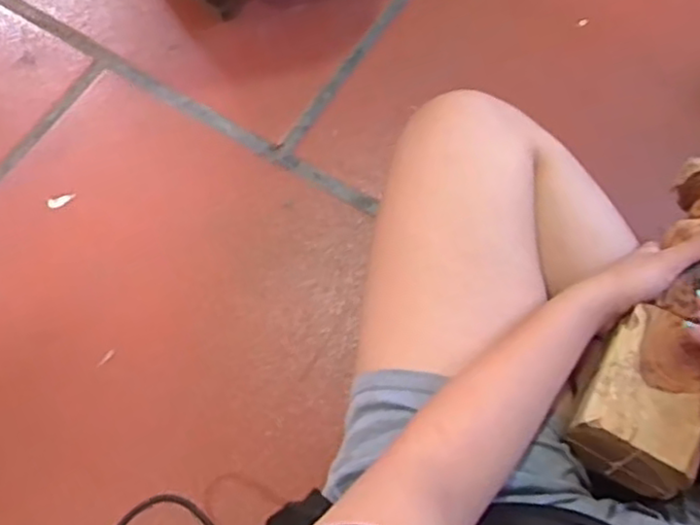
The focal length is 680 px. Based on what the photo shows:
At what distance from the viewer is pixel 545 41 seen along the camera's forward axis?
0.821 metres

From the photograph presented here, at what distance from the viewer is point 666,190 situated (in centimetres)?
74.3

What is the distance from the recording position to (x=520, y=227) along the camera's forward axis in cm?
58.8

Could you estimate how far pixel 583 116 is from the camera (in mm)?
792

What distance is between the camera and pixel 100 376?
68.8cm

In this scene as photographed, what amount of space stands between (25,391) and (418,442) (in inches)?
17.15

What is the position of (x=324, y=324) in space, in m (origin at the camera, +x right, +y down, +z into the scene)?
(-0.026, 0.062, 0.699)

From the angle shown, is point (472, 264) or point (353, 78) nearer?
point (472, 264)

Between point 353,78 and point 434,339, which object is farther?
point 353,78

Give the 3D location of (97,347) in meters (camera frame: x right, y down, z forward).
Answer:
(-0.253, 0.085, 0.699)

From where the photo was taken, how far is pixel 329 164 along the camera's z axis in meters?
0.777

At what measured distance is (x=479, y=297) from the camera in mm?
547

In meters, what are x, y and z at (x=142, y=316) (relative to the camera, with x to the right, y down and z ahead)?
(-0.213, 0.055, 0.712)

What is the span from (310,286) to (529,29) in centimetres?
42.4

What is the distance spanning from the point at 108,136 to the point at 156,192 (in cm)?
10.1

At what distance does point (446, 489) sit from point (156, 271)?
0.428 metres

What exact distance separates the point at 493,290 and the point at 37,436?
45.4 cm

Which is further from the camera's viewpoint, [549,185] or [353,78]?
[353,78]

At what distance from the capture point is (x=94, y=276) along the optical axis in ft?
2.391

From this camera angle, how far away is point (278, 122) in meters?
0.797

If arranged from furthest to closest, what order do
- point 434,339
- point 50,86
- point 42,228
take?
point 50,86 → point 42,228 → point 434,339

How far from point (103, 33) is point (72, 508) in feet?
1.829

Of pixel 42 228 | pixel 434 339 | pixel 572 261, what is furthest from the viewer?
pixel 42 228
